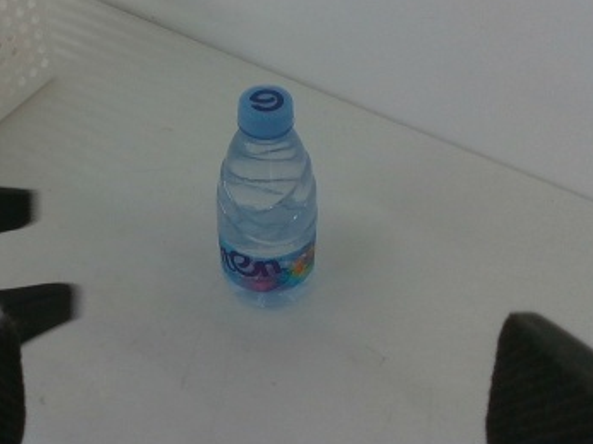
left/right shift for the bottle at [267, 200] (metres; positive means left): -0.025
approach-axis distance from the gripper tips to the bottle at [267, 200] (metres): 0.323
